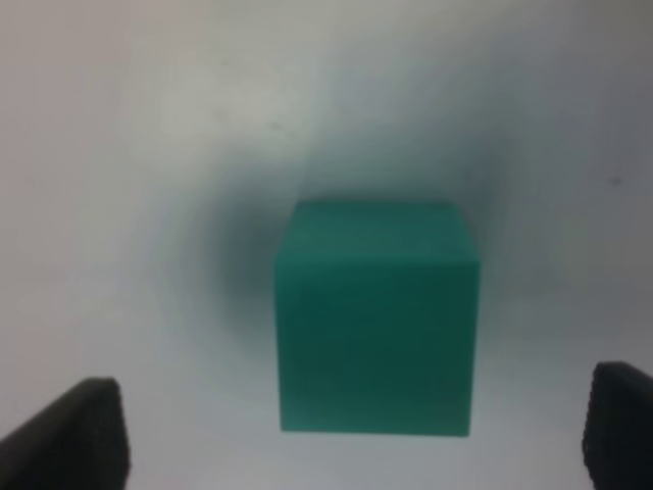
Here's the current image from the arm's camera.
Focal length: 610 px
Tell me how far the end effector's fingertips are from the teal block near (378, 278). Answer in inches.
1.0 inches
